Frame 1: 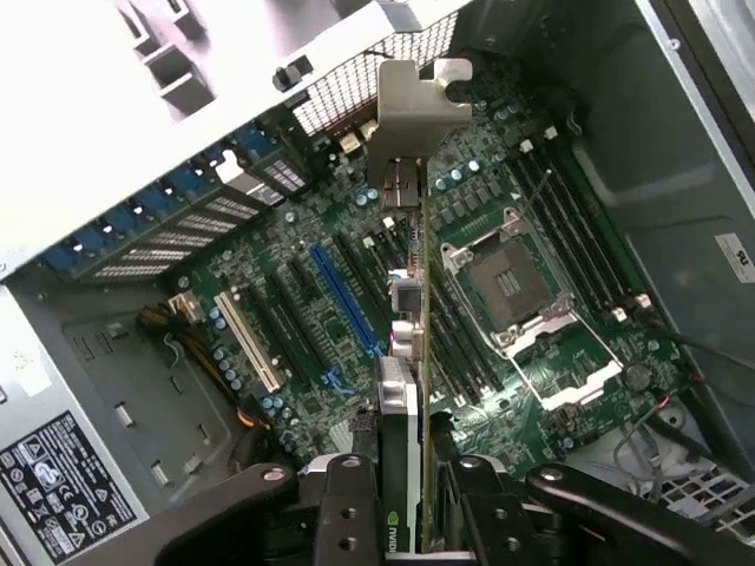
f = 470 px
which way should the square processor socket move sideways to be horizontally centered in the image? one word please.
Left.
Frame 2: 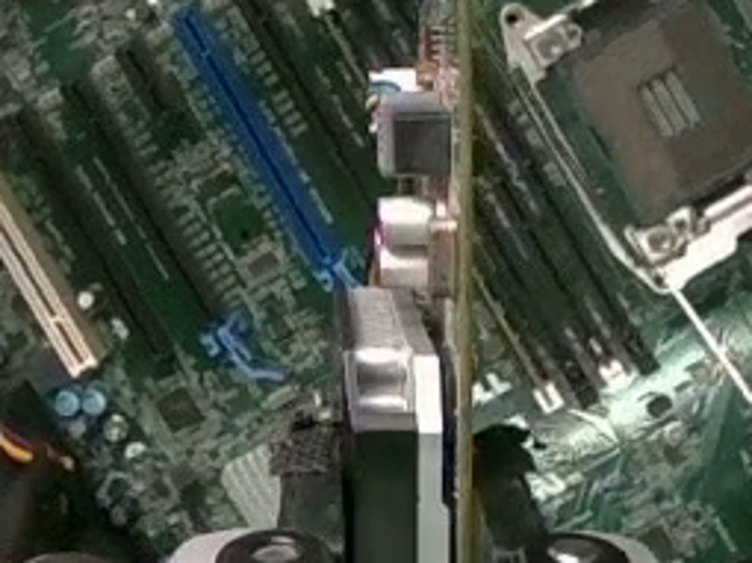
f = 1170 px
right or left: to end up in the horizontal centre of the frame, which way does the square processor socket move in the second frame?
Left.
